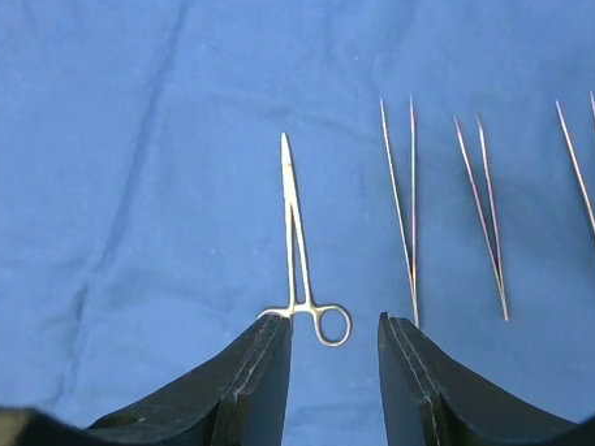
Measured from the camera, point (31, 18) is 30.4 centimeters away.
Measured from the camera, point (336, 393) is 30.9 centimeters away.
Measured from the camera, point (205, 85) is 29.2 centimeters away.
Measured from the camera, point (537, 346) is 28.2 centimeters away.
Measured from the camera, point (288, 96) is 28.5 centimeters away.
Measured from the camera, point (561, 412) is 28.4 centimeters away.
